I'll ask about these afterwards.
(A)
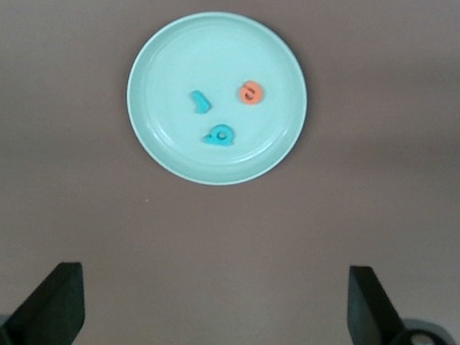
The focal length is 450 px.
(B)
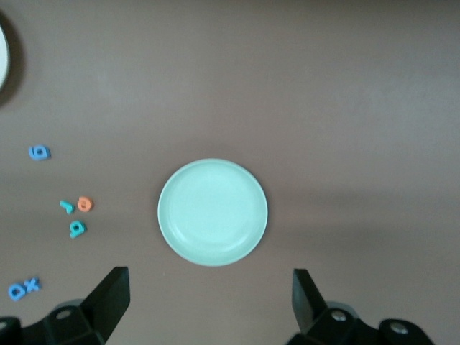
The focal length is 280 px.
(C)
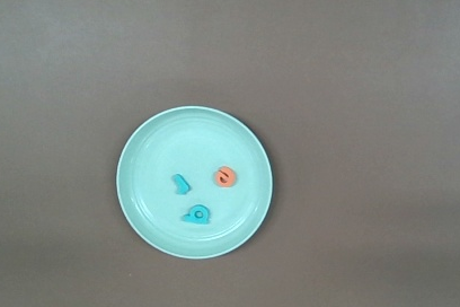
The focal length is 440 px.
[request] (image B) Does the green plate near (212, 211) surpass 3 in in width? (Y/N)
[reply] Y
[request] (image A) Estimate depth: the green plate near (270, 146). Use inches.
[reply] 20.8 in or so.
